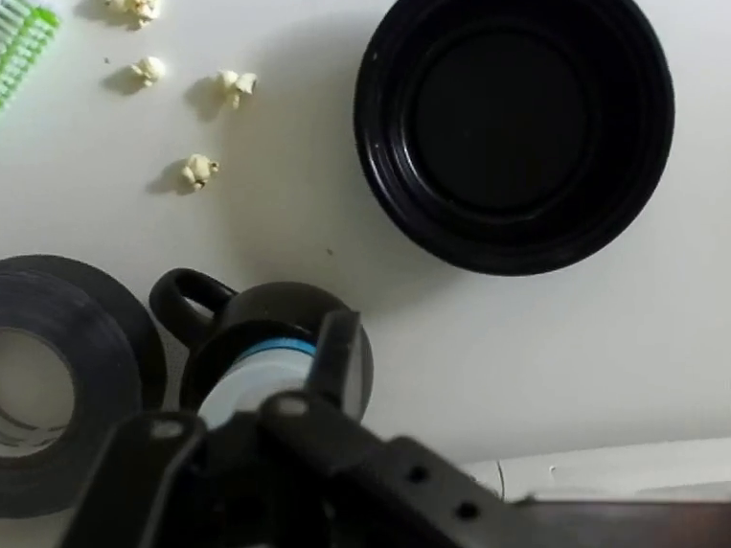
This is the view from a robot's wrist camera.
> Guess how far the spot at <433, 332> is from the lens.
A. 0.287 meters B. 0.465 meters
B
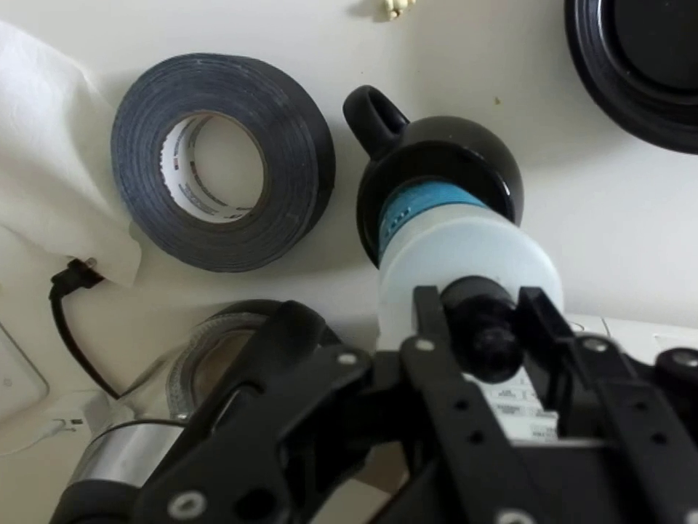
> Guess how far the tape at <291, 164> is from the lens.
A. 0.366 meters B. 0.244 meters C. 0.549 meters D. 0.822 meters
A
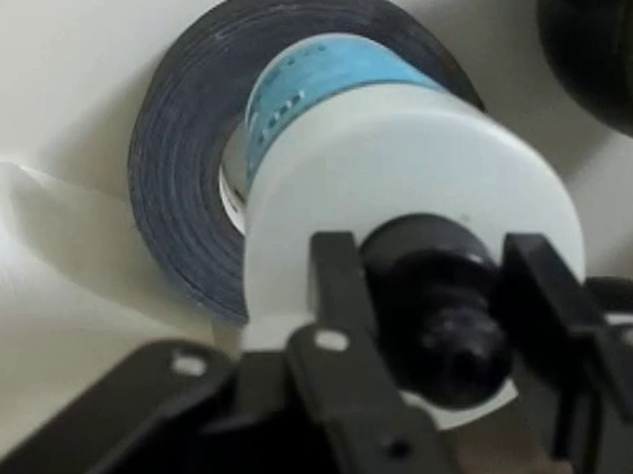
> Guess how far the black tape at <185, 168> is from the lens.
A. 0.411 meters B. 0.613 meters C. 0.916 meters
A
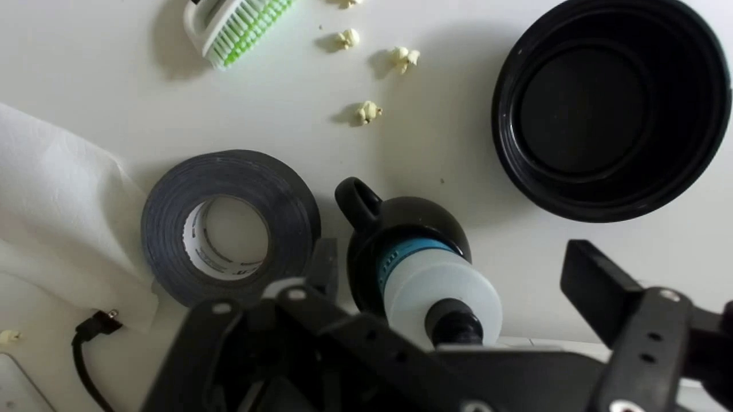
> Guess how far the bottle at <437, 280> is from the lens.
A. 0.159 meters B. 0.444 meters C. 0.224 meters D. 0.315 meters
C
